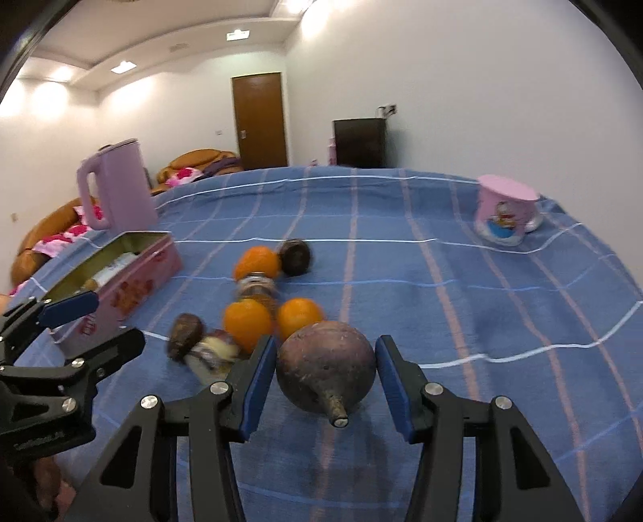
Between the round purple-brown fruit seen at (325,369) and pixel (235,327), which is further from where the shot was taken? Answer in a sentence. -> Of pixel (235,327) and the round purple-brown fruit seen at (325,369), the one sitting further away is pixel (235,327).
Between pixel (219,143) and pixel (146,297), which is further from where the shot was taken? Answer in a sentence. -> Of pixel (146,297) and pixel (219,143), the one sitting further away is pixel (219,143).
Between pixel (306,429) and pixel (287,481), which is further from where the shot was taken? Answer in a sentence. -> Of pixel (287,481) and pixel (306,429), the one sitting further away is pixel (306,429).
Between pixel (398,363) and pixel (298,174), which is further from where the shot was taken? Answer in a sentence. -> Of pixel (298,174) and pixel (398,363), the one sitting further away is pixel (298,174).
